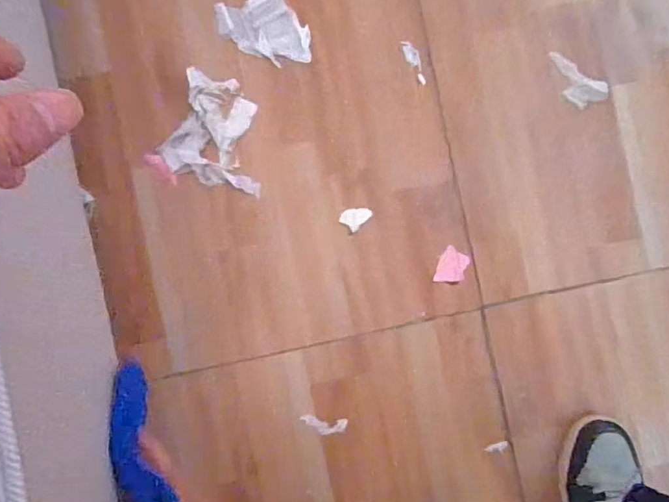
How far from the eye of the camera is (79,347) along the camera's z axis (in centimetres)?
45.5

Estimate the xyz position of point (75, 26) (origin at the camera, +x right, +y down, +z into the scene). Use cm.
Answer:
(-29.2, -25.2, 64.2)

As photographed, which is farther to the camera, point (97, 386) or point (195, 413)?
point (195, 413)

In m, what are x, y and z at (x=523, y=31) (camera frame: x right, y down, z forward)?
(0.241, -0.273, 0.658)

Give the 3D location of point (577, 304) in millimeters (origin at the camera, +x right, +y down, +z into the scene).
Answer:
(302, 68, 610)

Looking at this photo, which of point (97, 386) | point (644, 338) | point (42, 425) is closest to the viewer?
point (42, 425)

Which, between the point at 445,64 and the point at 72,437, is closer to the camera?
the point at 72,437

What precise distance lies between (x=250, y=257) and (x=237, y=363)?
0.126m

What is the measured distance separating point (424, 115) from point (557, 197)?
0.197 meters

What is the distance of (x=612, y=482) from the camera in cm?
53.6

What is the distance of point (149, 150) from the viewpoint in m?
0.632

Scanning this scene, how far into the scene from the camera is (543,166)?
0.643 meters

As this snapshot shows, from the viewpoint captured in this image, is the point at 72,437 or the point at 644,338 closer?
the point at 72,437

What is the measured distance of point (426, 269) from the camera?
622 mm

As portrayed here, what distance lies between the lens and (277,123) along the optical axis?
2.101ft

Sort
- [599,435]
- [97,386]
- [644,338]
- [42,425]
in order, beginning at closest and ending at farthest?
1. [42,425]
2. [97,386]
3. [599,435]
4. [644,338]

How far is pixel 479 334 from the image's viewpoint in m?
0.610

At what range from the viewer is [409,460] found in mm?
599

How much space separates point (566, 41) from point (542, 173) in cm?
17.2

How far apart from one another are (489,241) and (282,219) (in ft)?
0.836

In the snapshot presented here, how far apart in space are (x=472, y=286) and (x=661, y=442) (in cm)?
31.2

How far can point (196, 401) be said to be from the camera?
593 millimetres

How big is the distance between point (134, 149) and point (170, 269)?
14.7cm
